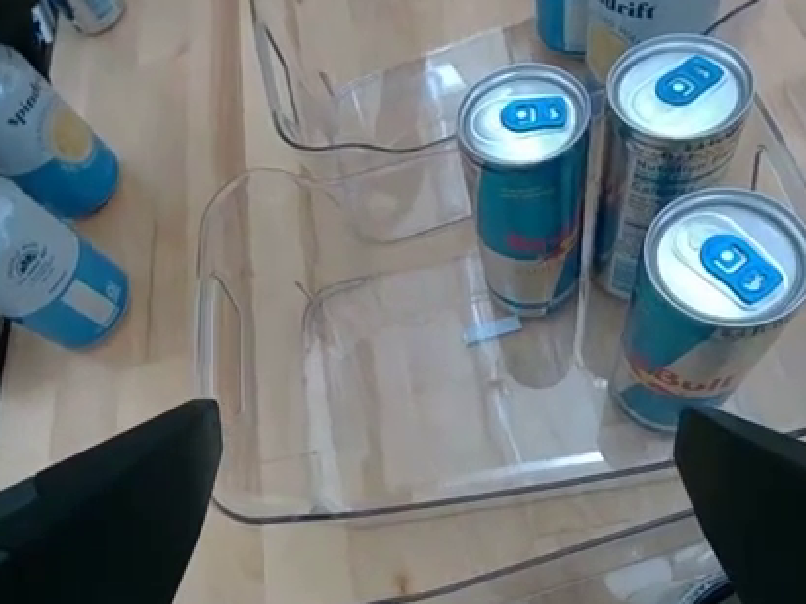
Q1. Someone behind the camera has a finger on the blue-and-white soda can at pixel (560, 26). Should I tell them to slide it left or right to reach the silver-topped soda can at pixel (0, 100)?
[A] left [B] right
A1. [A] left

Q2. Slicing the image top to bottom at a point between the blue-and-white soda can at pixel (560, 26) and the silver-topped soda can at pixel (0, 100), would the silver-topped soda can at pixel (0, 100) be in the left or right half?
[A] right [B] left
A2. [B] left

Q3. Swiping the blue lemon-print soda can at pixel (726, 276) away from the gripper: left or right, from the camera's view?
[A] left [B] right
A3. [B] right

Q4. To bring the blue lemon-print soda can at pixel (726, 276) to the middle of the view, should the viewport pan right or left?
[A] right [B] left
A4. [A] right

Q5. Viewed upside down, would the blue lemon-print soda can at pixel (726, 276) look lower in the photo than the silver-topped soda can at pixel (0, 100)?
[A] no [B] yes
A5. [A] no

